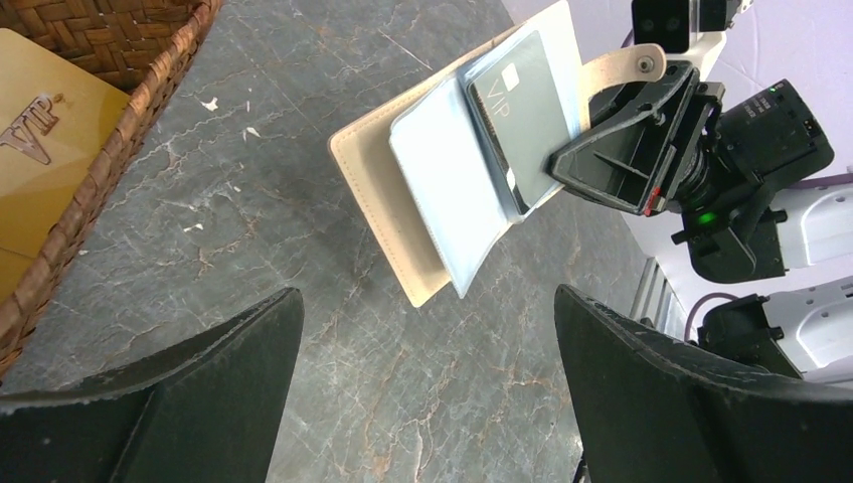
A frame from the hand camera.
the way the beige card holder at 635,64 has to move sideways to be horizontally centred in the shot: left.
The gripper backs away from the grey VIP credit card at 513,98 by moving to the left.
